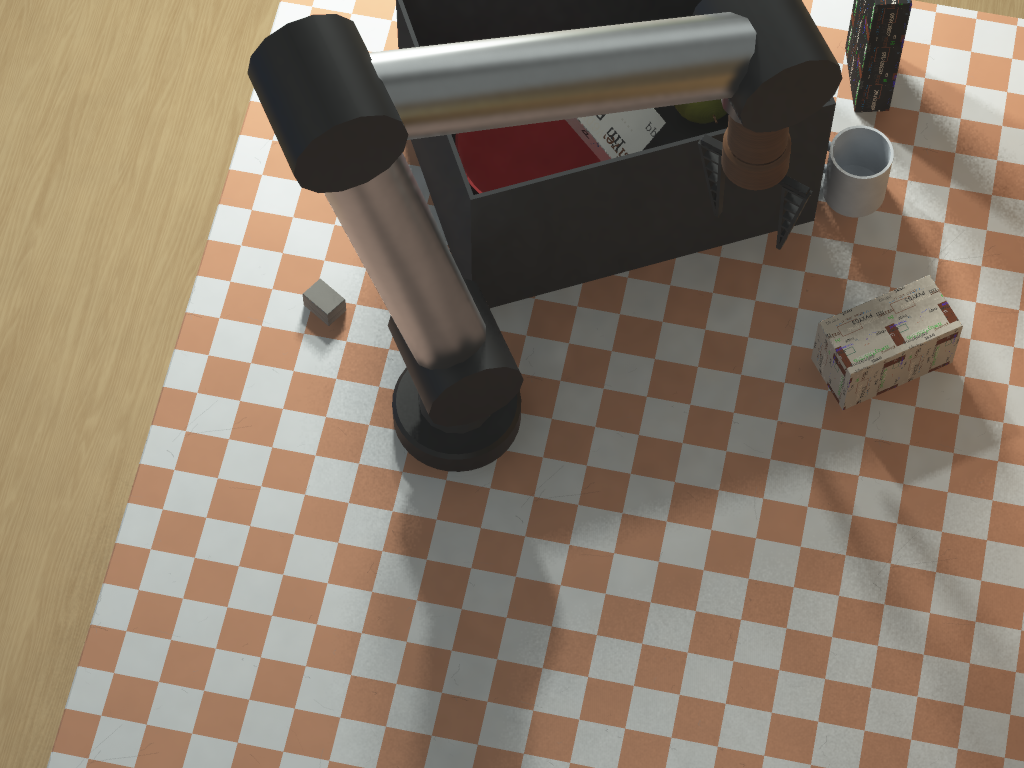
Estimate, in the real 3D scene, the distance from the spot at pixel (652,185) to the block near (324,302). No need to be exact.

0.4 metres

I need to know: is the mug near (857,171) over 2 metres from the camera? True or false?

true

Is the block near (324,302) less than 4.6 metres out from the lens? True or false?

true

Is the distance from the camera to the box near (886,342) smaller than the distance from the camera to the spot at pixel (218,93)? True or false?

true

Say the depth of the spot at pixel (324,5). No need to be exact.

3.1 metres

